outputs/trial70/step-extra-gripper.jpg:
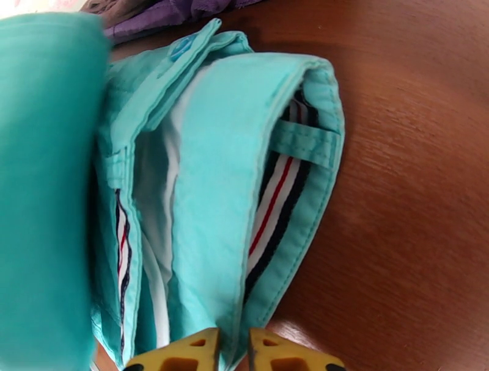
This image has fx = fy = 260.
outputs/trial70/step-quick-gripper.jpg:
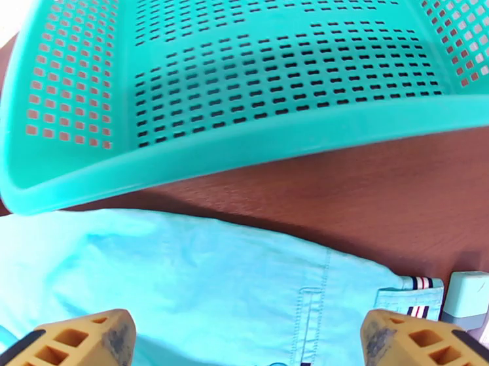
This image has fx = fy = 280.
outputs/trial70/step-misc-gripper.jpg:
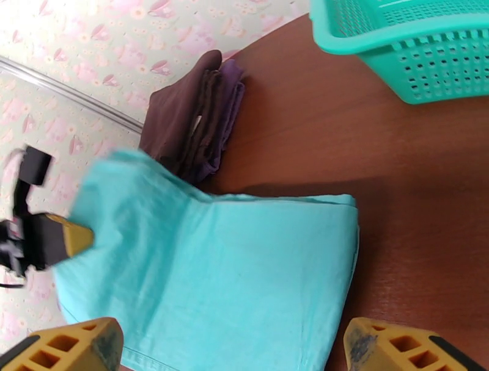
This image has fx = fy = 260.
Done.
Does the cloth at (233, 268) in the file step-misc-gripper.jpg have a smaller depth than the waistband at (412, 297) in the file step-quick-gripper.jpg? no
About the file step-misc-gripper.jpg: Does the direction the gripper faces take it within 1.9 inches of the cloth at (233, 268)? no
